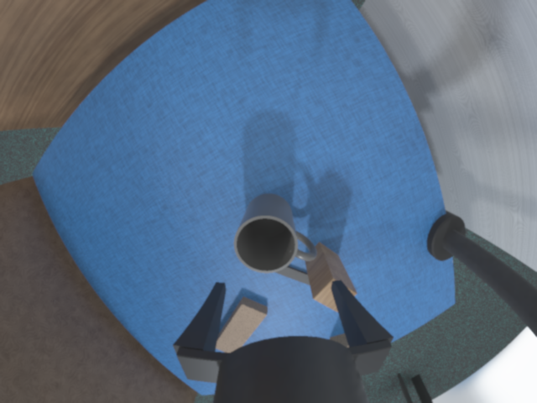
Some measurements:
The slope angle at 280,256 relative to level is 90°.
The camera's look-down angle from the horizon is 75°.
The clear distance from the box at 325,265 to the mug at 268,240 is 1.8 cm.
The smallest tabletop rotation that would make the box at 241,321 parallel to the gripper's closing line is 62°.
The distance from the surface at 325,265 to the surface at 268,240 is 9.3 cm.
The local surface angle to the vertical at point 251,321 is 90°.
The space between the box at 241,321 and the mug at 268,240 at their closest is 12.4 cm.
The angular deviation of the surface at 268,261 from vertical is 0°.
